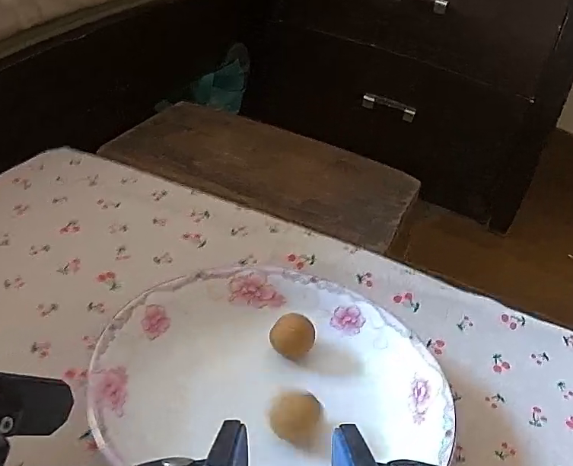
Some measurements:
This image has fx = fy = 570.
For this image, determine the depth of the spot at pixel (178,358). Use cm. 30.3 cm.
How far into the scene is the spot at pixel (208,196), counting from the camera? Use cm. 46.2 cm.
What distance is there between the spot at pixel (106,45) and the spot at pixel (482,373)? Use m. 0.527 m.
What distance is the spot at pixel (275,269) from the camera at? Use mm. 346 mm.
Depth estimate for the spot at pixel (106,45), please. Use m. 0.611 m.
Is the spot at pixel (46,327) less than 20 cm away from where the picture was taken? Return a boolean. False
